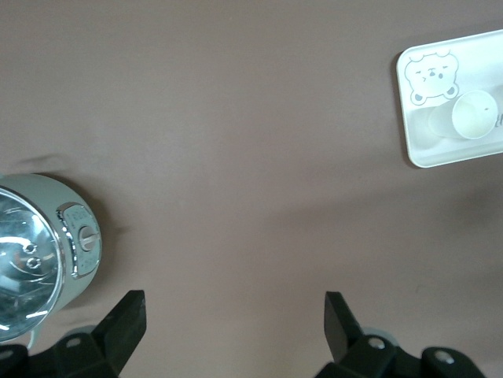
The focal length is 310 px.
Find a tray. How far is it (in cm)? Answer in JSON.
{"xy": [435, 72], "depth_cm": 56.2}
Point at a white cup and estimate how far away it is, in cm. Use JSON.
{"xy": [468, 117], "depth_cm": 50.3}
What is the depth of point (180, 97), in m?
0.551
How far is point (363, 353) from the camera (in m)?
0.103
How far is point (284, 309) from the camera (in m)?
0.603
